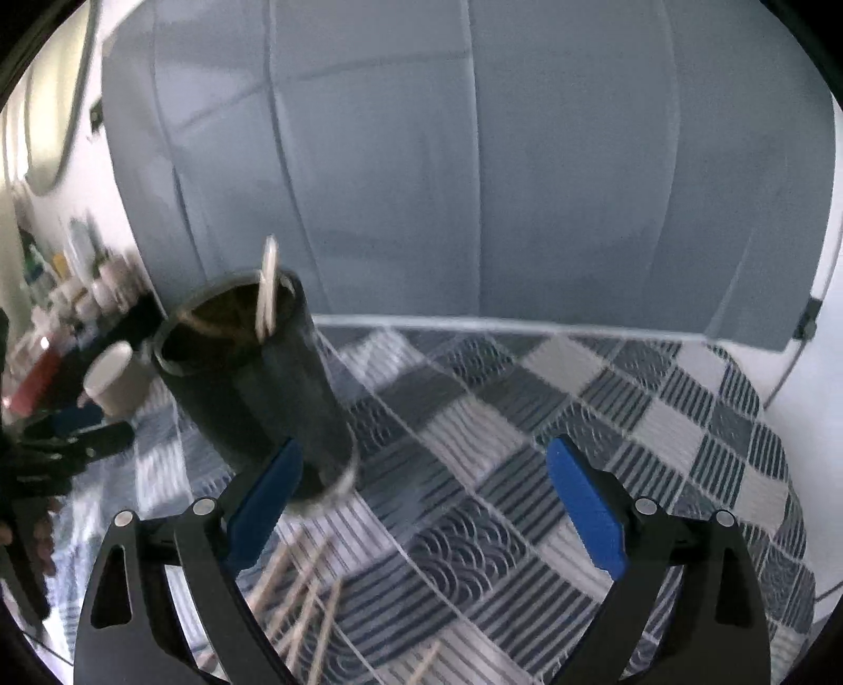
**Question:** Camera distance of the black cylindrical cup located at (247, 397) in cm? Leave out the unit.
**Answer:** 14.8

